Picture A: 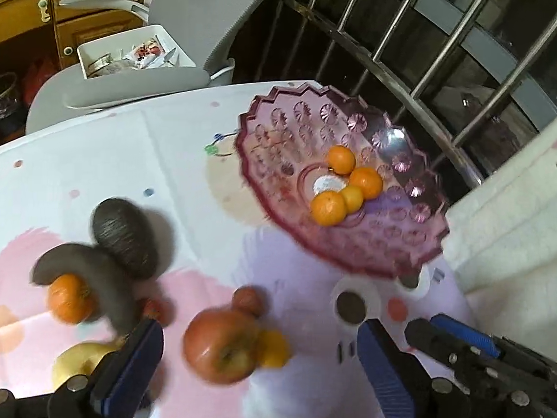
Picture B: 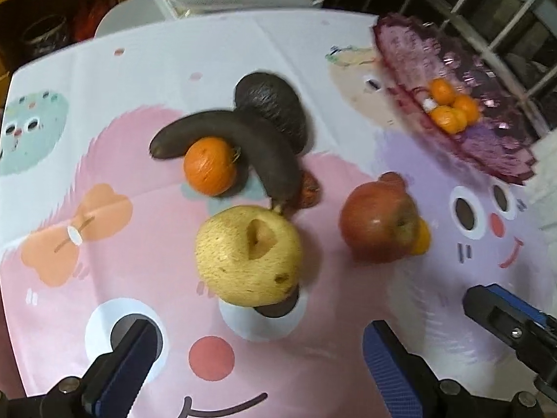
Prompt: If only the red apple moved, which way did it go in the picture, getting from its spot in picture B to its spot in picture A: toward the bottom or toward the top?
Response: Toward the bottom.

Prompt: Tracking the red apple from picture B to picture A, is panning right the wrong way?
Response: Yes.

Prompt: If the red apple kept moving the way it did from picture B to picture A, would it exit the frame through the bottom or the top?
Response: The bottom.

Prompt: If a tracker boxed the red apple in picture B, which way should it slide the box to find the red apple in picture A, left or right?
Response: Left.

